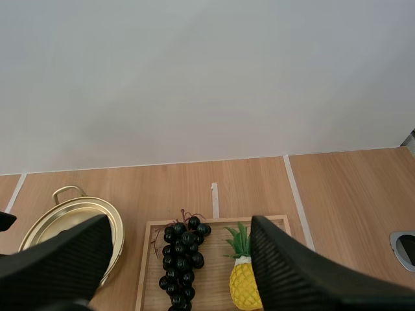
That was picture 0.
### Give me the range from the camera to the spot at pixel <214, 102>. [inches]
17 inches

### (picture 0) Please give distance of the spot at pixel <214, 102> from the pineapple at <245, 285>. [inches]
12 inches

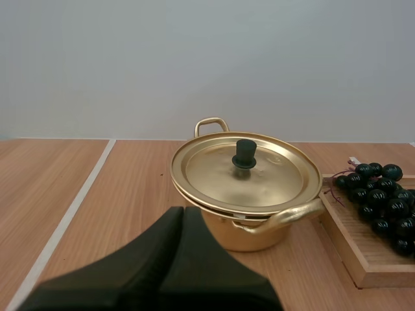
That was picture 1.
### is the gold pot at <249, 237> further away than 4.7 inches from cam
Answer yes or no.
yes

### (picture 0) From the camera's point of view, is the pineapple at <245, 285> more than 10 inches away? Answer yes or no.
yes

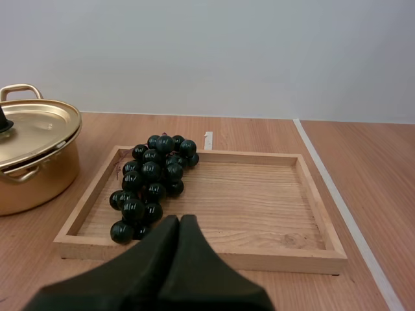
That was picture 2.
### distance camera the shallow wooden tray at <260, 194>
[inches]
12 inches

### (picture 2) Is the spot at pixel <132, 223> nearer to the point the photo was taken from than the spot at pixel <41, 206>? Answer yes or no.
yes

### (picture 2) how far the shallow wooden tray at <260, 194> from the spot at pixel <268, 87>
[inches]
9 inches

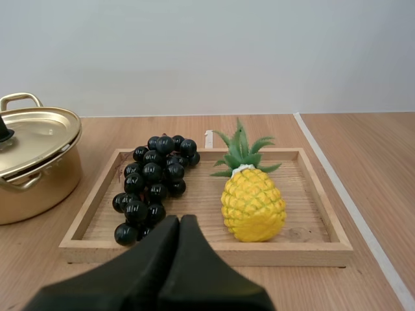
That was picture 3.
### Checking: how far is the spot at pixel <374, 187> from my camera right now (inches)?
12 inches

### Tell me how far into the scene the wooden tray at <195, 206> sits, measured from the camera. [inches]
11 inches

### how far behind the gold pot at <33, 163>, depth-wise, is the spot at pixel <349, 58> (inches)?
7 inches

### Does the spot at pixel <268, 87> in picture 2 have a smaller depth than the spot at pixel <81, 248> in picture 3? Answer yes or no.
no

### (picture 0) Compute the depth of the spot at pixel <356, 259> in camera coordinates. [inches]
17 inches

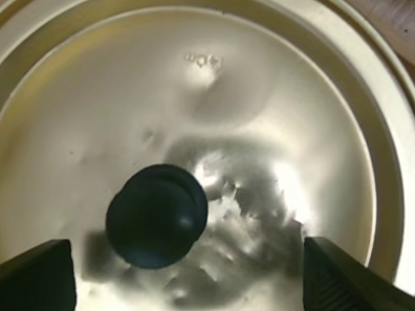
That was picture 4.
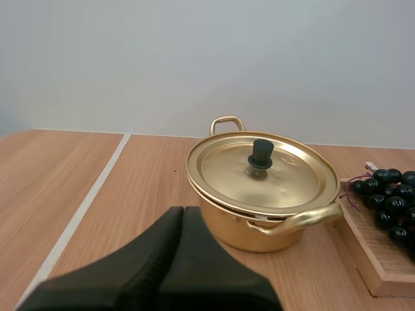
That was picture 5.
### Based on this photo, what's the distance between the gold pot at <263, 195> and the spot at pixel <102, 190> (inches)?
9 inches

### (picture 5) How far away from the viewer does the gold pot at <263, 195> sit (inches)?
10 inches

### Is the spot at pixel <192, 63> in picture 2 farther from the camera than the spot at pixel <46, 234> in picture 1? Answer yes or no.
yes

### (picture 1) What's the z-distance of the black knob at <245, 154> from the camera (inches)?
11 inches

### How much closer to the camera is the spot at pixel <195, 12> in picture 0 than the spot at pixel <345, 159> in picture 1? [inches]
6 inches

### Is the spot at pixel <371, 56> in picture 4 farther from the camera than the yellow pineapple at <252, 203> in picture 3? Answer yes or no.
no

